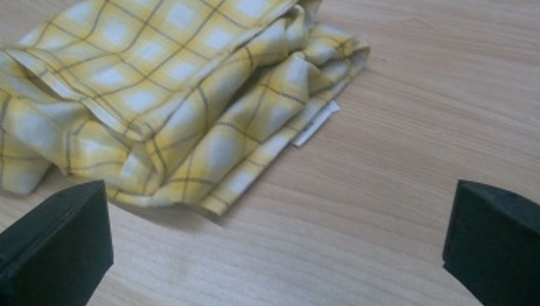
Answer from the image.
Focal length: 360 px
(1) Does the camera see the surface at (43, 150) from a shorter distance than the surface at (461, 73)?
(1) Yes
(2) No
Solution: (1)
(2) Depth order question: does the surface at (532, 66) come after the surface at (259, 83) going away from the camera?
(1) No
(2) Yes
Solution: (2)
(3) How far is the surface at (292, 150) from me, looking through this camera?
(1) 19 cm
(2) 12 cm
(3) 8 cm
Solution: (1)
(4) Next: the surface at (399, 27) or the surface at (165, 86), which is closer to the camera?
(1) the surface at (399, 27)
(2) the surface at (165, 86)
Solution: (2)
